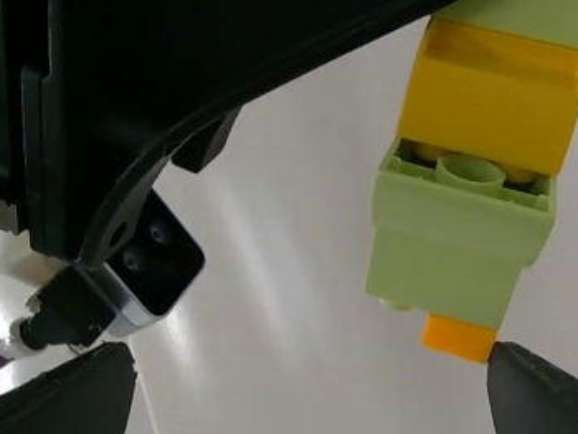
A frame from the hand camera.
The yellow brick seen at (496, 96) measures three centimetres across.
Seen from the camera, the yellow brick seen at (496, 96) lies at a depth of twelve centimetres.
